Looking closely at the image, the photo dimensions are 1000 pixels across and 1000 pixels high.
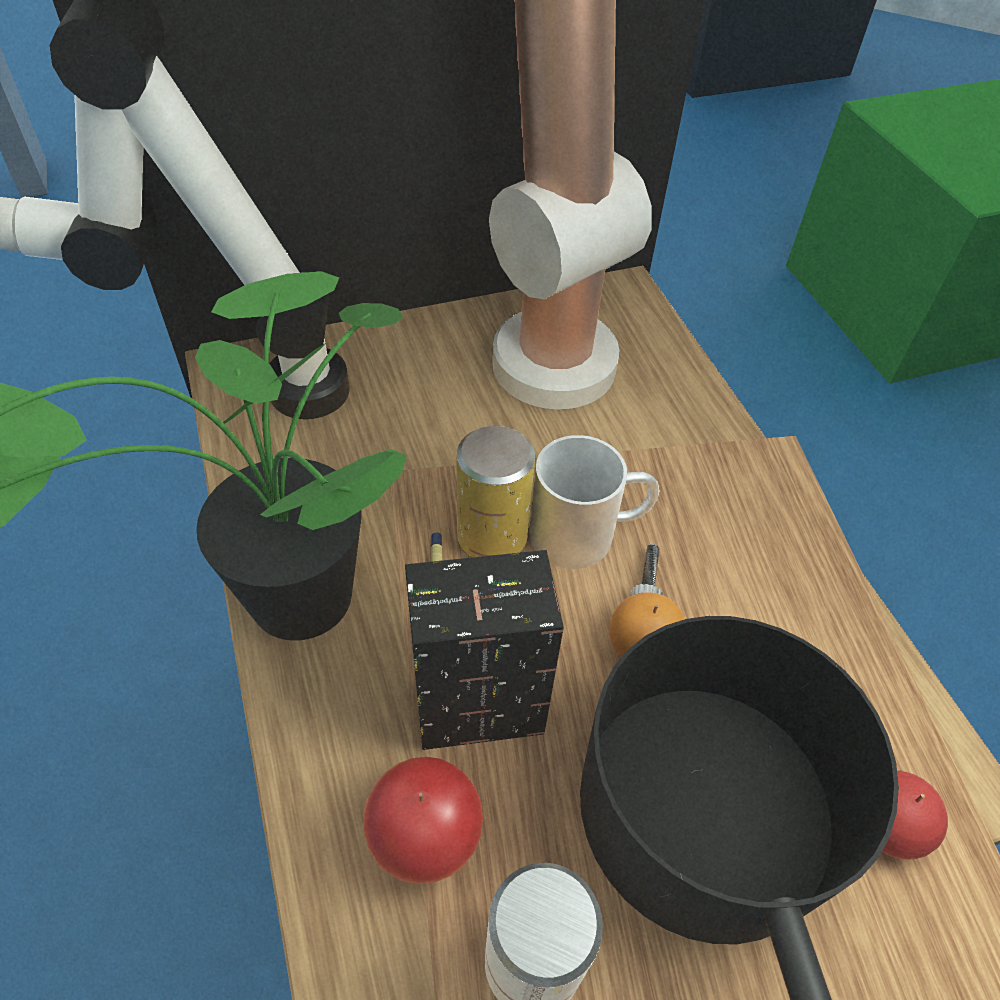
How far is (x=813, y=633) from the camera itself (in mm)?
757

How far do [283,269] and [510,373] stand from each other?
0.837ft

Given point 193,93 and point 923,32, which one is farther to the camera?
point 923,32

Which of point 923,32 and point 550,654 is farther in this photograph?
point 923,32

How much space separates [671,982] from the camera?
22.91 inches

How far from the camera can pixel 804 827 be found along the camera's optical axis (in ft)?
2.120

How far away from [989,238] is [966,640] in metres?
0.766

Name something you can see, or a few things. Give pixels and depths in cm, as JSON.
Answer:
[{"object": "mug", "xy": [581, 480], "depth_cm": 80.8}, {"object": "can", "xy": [541, 934], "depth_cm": 48.6}]

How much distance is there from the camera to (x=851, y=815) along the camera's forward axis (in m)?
0.613

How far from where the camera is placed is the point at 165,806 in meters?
1.278

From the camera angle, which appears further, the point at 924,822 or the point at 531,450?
the point at 531,450

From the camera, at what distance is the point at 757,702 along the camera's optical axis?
27.44 inches

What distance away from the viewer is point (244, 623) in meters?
0.744

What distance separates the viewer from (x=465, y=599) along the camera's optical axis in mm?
565

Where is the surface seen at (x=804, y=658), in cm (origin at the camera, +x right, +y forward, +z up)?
(22.3, 62.8, -11.6)

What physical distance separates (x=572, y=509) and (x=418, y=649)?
22.4 cm

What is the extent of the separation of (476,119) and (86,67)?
37.6 cm

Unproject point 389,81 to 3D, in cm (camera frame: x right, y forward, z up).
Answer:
(-10.4, 80.4, 39.3)
